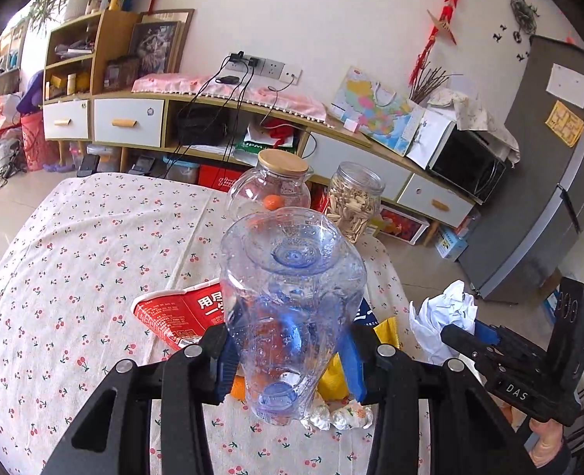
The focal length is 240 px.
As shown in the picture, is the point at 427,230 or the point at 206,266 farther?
the point at 427,230

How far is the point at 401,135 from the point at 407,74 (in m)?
0.321

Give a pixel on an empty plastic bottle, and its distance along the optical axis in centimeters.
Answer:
[291, 301], 7.5 centimeters

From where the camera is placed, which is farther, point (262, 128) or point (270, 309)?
point (262, 128)

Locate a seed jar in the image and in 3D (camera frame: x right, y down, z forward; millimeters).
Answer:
(353, 199), at (97, -59, 367)

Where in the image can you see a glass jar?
(272, 184)

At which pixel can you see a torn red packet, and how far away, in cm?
(171,316), 19.8 cm

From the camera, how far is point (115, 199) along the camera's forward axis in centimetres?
35.5

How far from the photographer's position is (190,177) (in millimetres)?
933

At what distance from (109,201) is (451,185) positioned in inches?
51.14

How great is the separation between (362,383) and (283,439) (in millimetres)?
202

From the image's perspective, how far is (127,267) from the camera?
27.2 centimetres

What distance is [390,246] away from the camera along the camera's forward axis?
3.685ft

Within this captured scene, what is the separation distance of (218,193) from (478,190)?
1.172 meters

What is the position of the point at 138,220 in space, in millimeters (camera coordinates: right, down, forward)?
(-254, -31, 337)

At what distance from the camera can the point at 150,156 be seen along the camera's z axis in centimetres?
84.8

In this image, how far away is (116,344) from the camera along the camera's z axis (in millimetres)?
195

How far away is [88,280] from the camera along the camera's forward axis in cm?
23.3

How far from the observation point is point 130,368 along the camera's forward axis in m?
0.060

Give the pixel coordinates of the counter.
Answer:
(81, 262)

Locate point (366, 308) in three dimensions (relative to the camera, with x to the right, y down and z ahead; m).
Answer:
(0.101, 0.096, 0.304)
